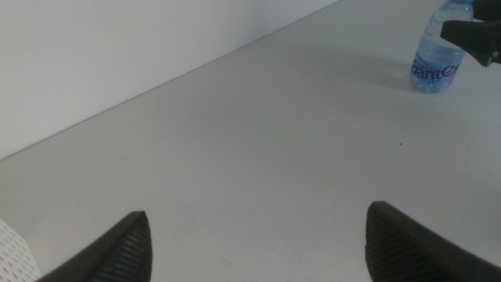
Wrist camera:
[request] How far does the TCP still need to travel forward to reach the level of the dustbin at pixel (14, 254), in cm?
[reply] 23.2 centimeters.
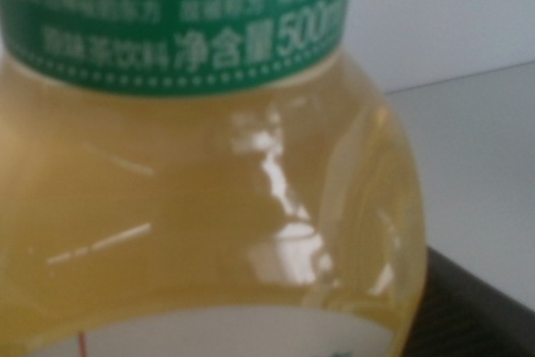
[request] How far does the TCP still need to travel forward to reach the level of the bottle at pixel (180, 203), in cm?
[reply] 16.5 centimeters.
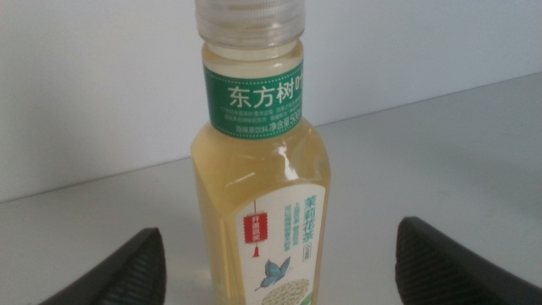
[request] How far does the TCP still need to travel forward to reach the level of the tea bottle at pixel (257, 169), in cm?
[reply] 5.0 centimeters.
